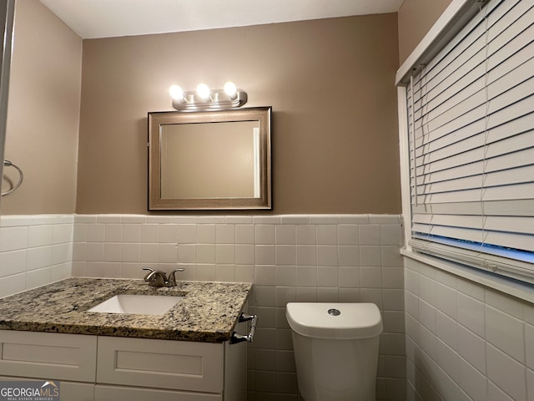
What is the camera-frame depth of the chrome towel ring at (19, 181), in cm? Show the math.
Edge pixels: (7, 160), (5, 196)
Real size across the line of sight ≈ 16.8 cm
Size in pixels = √((7 - 5)² + (196 - 160)²) = 36 px
Focal length ≈ 250 px
Distance = focal length × real size / size in pixels = 250 × 16.8 / 36 = 116.7 cm
